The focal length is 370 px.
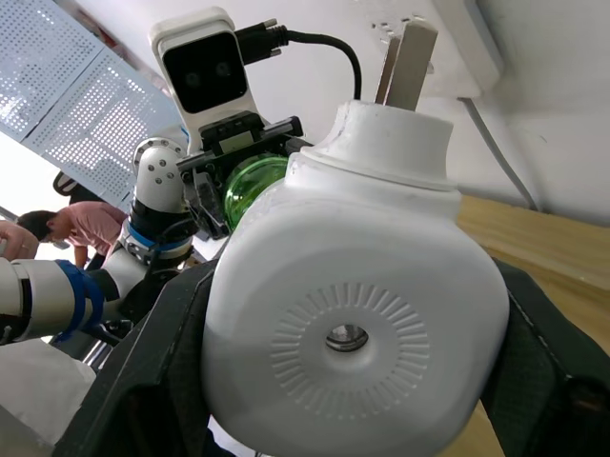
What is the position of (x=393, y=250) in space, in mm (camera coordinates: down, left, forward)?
(4, -15, 65)

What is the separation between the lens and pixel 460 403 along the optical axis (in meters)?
0.073

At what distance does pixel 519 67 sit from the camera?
0.275 metres

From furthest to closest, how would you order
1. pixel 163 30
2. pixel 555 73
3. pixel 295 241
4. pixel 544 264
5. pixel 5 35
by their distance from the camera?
pixel 5 35, pixel 544 264, pixel 555 73, pixel 163 30, pixel 295 241

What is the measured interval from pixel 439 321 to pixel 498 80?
298 mm

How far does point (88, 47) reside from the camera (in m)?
1.162

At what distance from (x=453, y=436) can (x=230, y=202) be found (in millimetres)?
156

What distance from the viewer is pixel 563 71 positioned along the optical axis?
252mm

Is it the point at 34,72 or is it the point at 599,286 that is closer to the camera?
the point at 599,286

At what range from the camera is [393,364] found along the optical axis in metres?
0.072

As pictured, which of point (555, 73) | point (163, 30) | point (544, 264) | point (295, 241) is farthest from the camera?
point (544, 264)

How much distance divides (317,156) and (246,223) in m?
0.019

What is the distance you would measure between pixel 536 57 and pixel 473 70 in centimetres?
4.3

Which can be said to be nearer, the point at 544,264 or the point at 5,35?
the point at 544,264

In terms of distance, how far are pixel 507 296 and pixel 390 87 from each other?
47 millimetres

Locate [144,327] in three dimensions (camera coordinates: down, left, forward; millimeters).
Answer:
(18, 29, 67)

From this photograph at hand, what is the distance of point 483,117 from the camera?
35.0 cm

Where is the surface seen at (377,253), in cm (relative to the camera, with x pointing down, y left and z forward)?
(0.5, -1.3, 6.5)

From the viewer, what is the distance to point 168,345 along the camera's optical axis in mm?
63

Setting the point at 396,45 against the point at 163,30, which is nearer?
the point at 396,45

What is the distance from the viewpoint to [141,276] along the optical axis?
36.1cm

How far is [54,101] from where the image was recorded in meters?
1.172

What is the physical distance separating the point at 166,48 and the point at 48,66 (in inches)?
49.38
